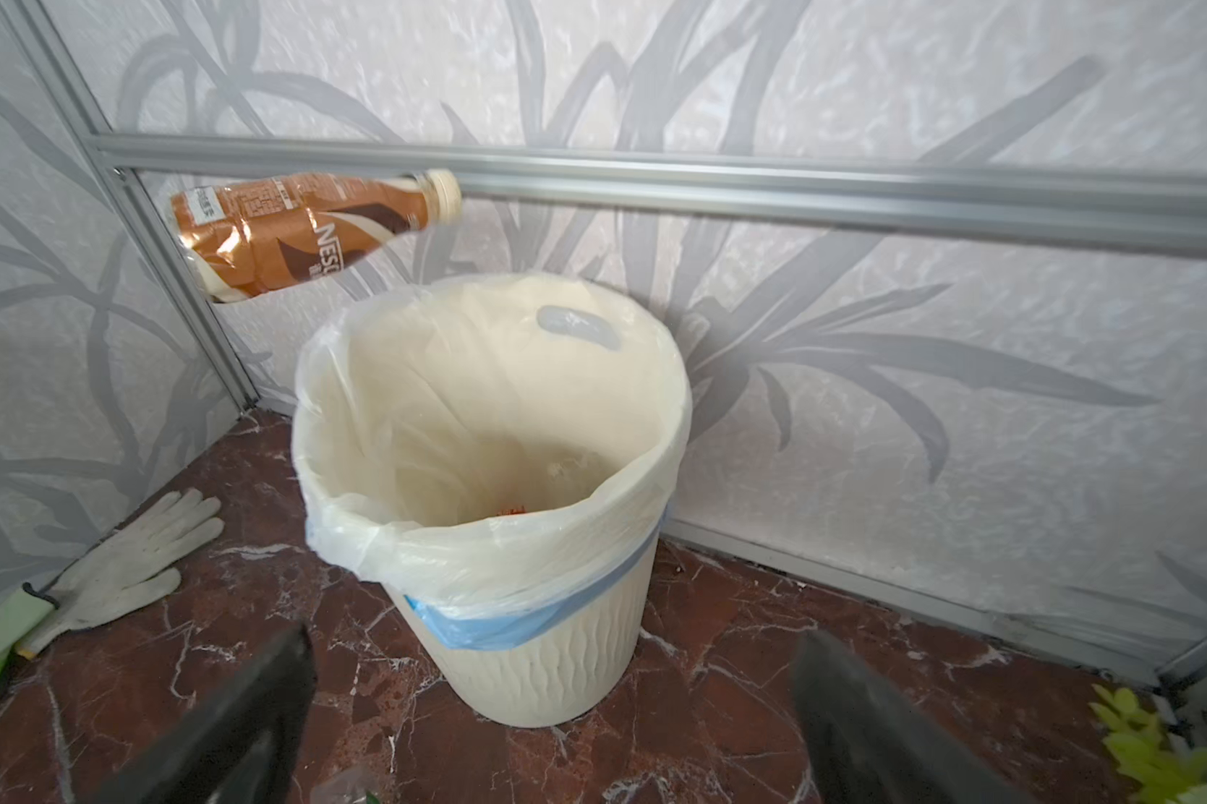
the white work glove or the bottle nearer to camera the bottle
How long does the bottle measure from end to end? 16.6 cm
